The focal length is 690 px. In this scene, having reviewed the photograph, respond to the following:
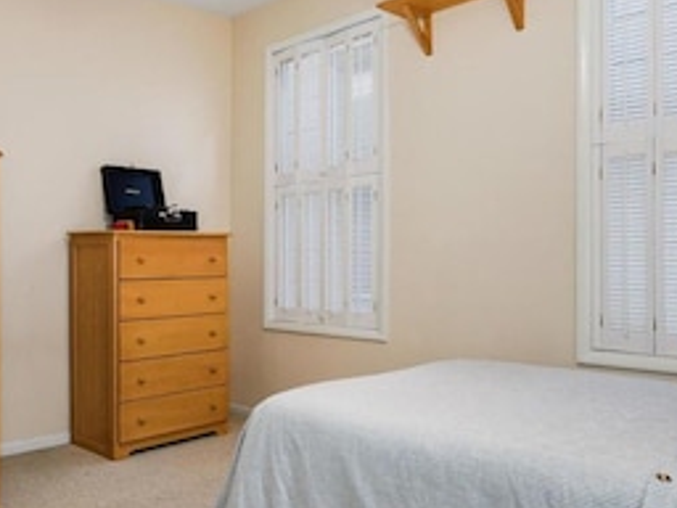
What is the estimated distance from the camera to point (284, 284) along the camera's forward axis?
14.2 feet

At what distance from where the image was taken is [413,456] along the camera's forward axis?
1.83 meters

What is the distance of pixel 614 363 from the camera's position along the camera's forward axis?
3065 millimetres

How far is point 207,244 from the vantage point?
393 centimetres

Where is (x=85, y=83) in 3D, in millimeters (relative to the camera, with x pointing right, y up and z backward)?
(-1502, 1006, -3857)

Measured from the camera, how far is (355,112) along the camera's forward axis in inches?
156

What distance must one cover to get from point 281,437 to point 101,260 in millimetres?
1888

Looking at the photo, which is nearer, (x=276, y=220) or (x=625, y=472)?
(x=625, y=472)

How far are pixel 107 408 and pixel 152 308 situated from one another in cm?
58

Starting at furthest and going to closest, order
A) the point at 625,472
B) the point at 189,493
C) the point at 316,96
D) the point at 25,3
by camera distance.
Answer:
1. the point at 316,96
2. the point at 25,3
3. the point at 189,493
4. the point at 625,472

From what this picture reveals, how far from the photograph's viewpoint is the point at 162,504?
9.41ft

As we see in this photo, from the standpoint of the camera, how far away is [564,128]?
3.21 meters

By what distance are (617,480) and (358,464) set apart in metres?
0.62

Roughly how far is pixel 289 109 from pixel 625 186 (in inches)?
79.5

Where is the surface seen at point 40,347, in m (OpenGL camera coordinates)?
(-1.69, -0.53, -3.64)

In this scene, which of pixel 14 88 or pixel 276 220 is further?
pixel 276 220

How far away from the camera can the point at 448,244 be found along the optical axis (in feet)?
11.7

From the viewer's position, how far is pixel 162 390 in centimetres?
367

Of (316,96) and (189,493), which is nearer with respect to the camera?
(189,493)

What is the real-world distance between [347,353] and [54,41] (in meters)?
2.43

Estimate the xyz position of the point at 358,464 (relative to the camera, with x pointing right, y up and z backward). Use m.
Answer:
(0.03, -0.57, -1.91)

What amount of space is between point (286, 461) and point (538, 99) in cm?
205

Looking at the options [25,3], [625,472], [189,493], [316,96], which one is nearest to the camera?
[625,472]
